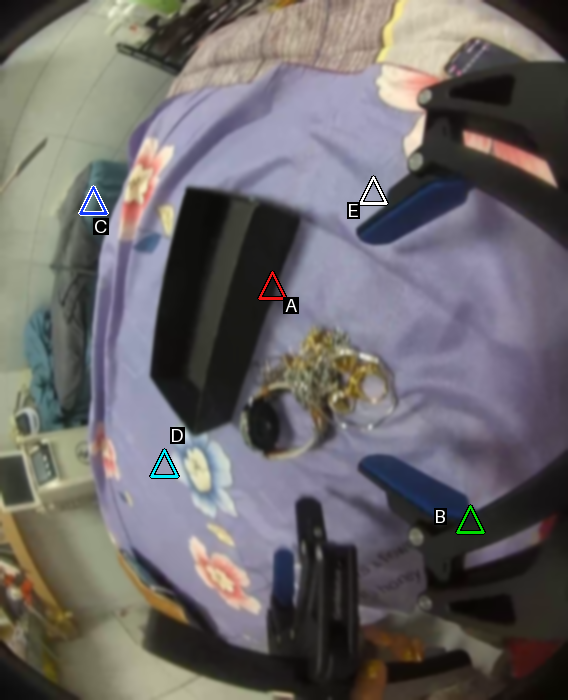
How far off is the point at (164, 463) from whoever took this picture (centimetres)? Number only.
36.5
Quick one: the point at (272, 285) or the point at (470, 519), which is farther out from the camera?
point at (272, 285)
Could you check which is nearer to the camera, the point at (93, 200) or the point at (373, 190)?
point at (373, 190)
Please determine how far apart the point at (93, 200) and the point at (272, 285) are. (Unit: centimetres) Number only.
86.1
